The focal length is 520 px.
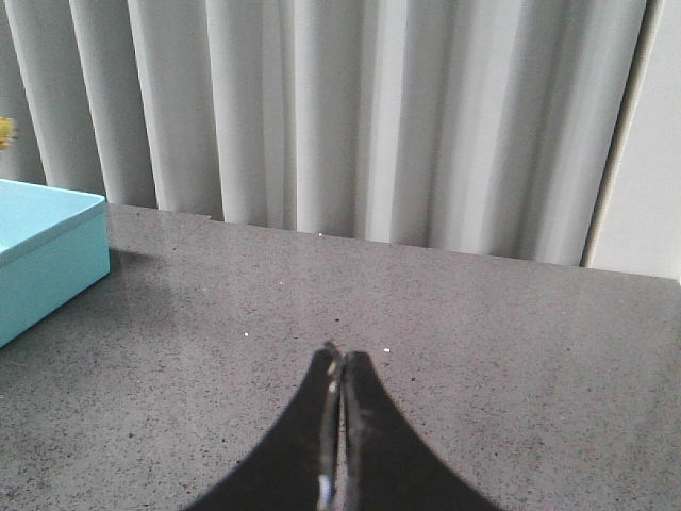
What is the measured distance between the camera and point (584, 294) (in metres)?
0.657

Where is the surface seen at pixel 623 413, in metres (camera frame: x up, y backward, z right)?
(-0.155, -0.480, 0.254)

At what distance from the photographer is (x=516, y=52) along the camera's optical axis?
0.622 meters

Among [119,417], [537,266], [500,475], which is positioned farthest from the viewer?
[537,266]

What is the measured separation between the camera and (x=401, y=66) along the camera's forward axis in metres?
0.659

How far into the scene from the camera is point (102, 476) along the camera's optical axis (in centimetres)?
41.0

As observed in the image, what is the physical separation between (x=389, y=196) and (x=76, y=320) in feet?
1.393

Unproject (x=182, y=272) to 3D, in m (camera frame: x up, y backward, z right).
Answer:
(-0.037, -0.690, -0.214)

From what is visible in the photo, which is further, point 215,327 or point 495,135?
point 495,135

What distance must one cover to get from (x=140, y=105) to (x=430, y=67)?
1.498ft

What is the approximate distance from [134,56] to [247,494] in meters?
0.845

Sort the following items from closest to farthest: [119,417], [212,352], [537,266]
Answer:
[119,417] → [212,352] → [537,266]

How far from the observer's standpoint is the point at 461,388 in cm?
50.7

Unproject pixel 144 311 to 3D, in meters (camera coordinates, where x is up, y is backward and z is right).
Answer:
(-0.078, -0.609, -0.233)

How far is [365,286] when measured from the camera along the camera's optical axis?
0.665 metres

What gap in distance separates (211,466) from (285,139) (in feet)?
1.583

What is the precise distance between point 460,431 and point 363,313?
19.2cm

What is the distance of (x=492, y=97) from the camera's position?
66.0cm

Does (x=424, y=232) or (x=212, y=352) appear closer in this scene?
(x=212, y=352)

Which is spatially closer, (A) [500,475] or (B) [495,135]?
(A) [500,475]

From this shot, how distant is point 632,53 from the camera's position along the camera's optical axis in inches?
23.90

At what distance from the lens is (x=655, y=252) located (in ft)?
2.228

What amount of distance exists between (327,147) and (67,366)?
1.391ft
